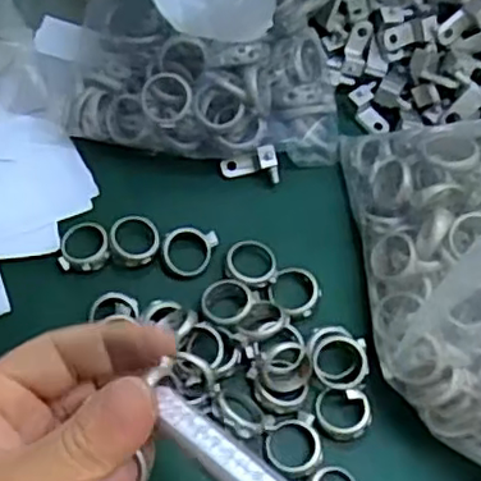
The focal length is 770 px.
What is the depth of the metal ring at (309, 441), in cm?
29.2
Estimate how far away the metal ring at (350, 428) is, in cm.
29.6
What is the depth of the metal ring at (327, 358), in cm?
30.2
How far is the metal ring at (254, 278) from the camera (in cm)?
32.0
